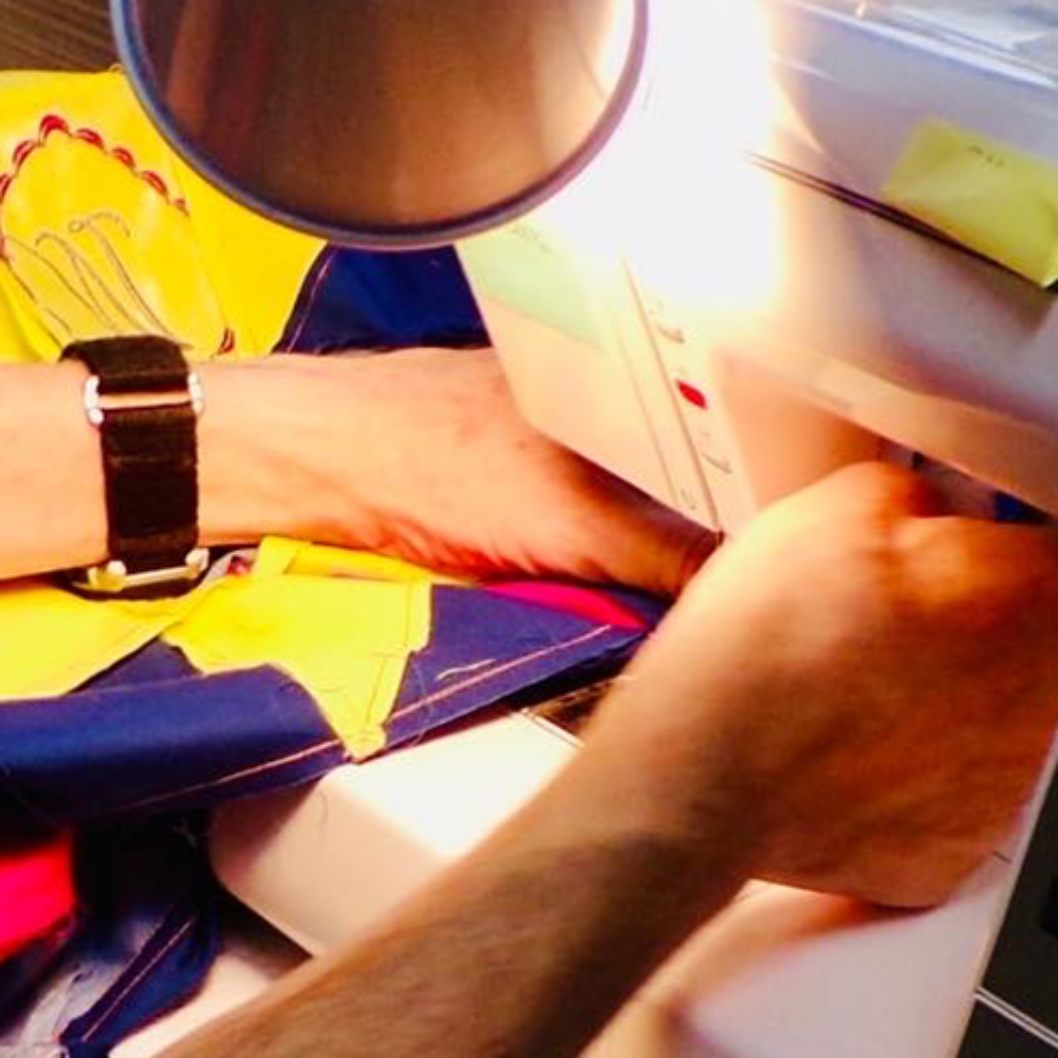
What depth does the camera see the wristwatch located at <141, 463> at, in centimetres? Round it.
87
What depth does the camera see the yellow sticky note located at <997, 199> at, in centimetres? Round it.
69
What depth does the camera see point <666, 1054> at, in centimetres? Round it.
75
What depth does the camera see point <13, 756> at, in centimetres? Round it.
79
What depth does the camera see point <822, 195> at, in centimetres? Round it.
73
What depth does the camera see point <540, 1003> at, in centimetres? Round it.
68
